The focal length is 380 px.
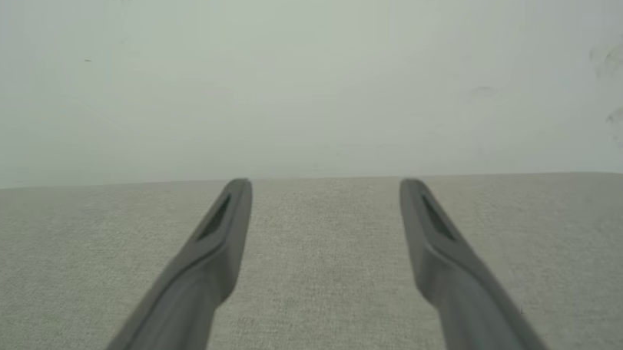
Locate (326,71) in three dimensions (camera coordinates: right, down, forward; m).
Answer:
(0.025, -0.164, 0.587)

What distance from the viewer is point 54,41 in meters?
0.638

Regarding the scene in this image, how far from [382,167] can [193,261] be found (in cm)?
58.0

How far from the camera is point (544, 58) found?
527 millimetres

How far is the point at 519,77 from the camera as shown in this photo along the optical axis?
0.544 m

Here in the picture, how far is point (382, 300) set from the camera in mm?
275

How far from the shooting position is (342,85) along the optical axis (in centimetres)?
59.2

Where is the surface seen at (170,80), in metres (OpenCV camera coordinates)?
(-0.237, -0.159, 0.633)

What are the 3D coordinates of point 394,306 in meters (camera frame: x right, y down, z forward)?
(0.060, 0.095, 0.268)

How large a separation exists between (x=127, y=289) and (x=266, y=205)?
16.3 cm

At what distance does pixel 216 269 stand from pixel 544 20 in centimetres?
60.0

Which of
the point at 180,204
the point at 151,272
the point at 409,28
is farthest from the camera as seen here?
the point at 409,28

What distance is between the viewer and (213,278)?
81mm

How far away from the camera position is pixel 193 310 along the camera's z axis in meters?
0.072

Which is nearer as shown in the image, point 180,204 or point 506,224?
point 506,224

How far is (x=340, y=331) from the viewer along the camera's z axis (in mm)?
253

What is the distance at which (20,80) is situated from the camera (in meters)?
0.678

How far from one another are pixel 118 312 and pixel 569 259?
36.1cm

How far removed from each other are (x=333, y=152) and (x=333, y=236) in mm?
308

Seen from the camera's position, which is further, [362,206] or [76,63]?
[76,63]

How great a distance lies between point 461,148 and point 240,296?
45.3cm

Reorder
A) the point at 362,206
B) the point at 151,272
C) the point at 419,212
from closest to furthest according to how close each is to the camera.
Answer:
the point at 419,212 < the point at 151,272 < the point at 362,206

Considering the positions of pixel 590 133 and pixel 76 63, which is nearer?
pixel 590 133
